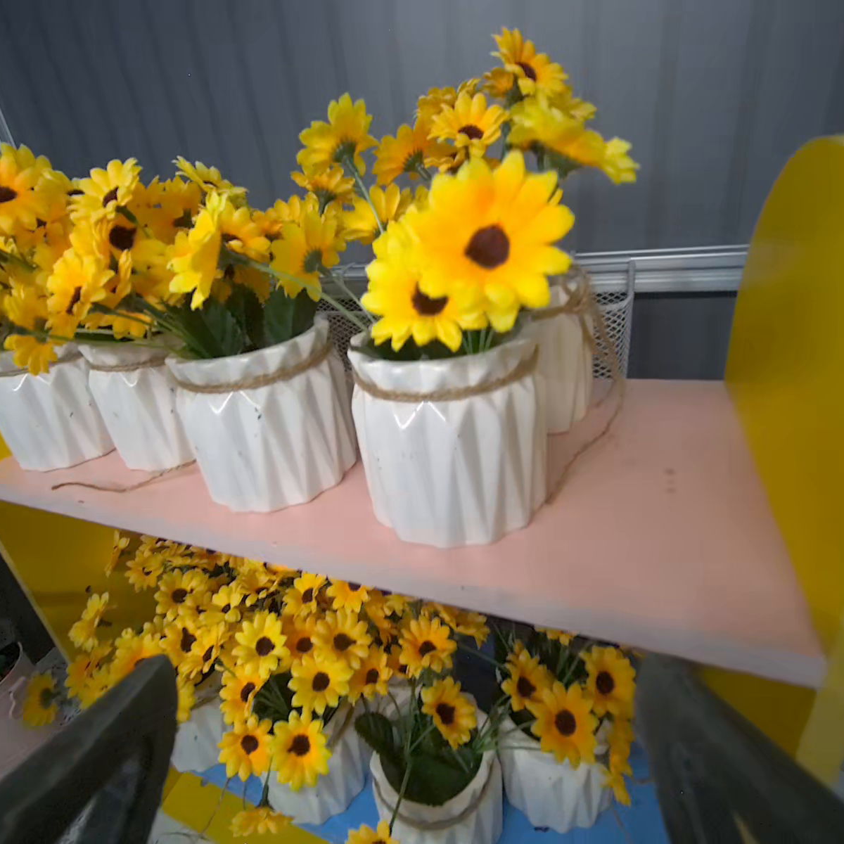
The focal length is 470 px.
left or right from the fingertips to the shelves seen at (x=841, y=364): right
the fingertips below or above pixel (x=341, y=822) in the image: above
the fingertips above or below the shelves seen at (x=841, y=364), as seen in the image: below
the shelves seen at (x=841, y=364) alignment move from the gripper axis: 13.6cm right, then 3.3cm up
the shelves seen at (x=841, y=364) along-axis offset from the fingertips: 8.1cm
